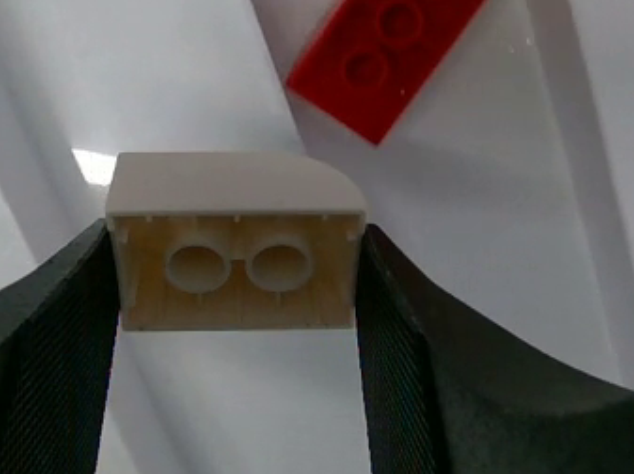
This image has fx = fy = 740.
### If the tan lego seen at column 236, row 241 were nudged slightly to the right in the image, would the gap between it and the red lego seen at column 401, row 17 in the photo shrink?
yes

### Going from the bottom of the image toward the top, which do you get to later: the tan lego seen at column 236, row 241 or the red lego seen at column 401, row 17?
the red lego

### Suppose something hits the red lego seen at column 401, row 17 on the side opposite the tan lego seen at column 236, row 241. Does the red lego seen at column 401, row 17 move right or left in the image?
left

### To stretch a string straight from the camera to one object, which needs the longer string, the red lego seen at column 401, row 17 or the tan lego seen at column 236, row 241?
the red lego

